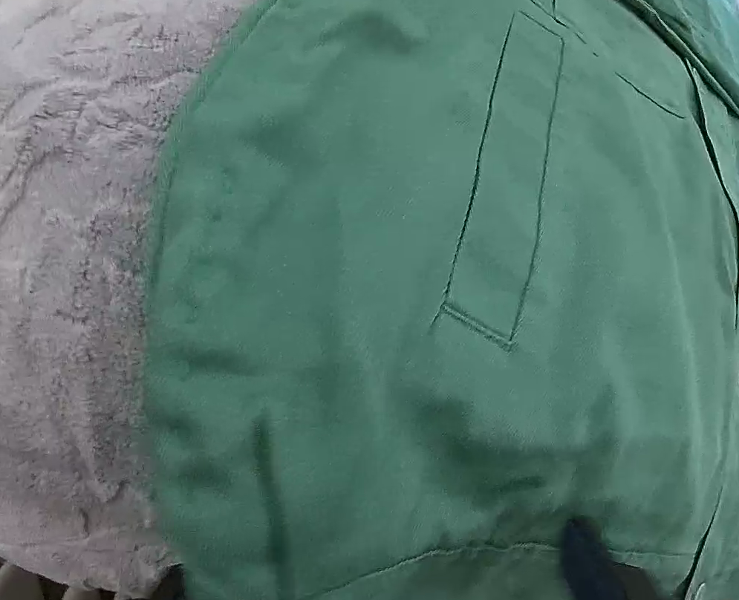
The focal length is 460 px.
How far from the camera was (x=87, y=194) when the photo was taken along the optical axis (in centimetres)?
10.3

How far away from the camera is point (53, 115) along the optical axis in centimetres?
10.1

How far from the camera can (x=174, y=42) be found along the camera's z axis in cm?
11.6

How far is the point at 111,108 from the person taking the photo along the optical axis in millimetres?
107

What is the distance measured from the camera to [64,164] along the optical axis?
10.1 centimetres

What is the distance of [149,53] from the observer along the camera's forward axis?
0.113 meters

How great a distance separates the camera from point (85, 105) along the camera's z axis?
10.4 cm

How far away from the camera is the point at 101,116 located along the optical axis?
106mm

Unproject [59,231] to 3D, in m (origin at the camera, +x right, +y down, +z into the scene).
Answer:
(-0.080, -0.022, 0.099)

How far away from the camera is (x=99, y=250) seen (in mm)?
103
